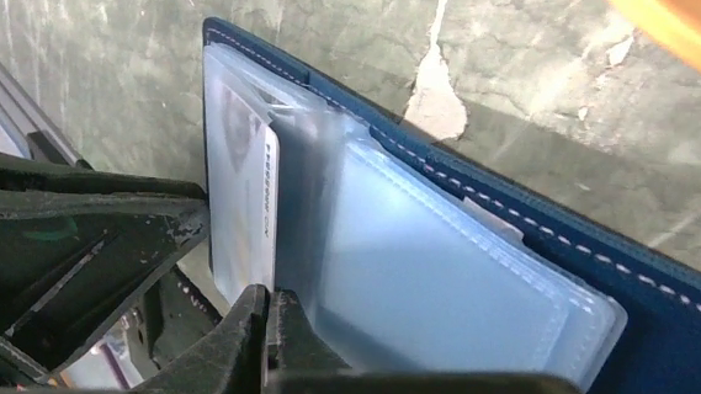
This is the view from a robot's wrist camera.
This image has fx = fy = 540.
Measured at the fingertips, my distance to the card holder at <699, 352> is 9.7 centimetres.
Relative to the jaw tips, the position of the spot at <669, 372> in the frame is lower.
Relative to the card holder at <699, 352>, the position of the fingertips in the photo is higher.
